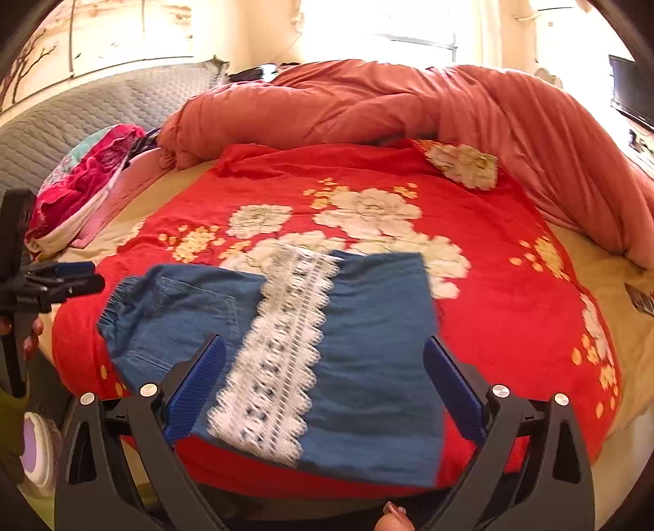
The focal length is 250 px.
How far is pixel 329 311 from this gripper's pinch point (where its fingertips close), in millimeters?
94

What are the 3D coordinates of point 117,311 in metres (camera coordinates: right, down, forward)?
(-0.230, 0.047, 0.205)

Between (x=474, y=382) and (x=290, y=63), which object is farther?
(x=290, y=63)

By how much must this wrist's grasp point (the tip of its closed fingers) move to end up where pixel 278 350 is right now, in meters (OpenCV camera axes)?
(-0.039, 0.029, 0.062)

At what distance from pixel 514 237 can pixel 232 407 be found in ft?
1.41

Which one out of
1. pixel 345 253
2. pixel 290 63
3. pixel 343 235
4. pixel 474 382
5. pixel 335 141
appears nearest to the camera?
pixel 474 382

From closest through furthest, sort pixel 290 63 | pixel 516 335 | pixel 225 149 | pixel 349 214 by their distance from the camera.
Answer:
pixel 516 335 < pixel 349 214 < pixel 225 149 < pixel 290 63

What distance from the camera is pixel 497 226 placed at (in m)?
0.34

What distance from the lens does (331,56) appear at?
1945 mm

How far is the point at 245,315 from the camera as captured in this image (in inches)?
9.20

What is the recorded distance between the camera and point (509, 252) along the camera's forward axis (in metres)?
0.30

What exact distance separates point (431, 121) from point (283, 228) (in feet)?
1.45

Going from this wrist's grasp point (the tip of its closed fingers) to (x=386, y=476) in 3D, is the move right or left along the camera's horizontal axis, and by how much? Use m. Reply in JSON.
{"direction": "right", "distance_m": 0.039}

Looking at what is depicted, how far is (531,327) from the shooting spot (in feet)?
0.66

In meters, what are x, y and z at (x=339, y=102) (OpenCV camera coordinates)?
(0.039, -0.439, 0.553)

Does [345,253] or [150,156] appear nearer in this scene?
[345,253]

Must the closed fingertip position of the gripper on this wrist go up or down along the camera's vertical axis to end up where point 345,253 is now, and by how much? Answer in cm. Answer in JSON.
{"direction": "up", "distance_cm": 5.4}

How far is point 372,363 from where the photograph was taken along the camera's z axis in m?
0.18

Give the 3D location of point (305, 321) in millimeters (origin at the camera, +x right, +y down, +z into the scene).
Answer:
(-16, 45, 213)

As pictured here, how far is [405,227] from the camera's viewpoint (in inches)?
14.21

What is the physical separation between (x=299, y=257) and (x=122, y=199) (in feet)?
2.53

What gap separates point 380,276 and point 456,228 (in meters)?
0.20

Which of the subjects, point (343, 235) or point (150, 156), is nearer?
point (343, 235)

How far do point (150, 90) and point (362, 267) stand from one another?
5.036 feet

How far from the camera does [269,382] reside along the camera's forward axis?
0.17m

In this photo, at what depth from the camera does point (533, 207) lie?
374mm

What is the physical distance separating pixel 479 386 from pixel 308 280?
7.45 inches
